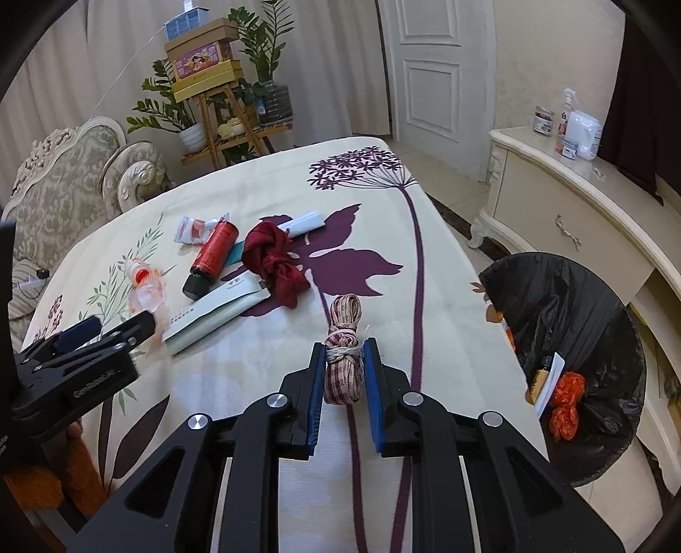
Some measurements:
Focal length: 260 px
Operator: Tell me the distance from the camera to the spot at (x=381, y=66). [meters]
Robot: roughly 1.408 m
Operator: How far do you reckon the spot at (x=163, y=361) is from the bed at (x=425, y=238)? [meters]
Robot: roughly 0.219 m
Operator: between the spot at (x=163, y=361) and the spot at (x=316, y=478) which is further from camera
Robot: the spot at (x=163, y=361)
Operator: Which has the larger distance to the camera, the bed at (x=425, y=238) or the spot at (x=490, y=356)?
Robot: the bed at (x=425, y=238)
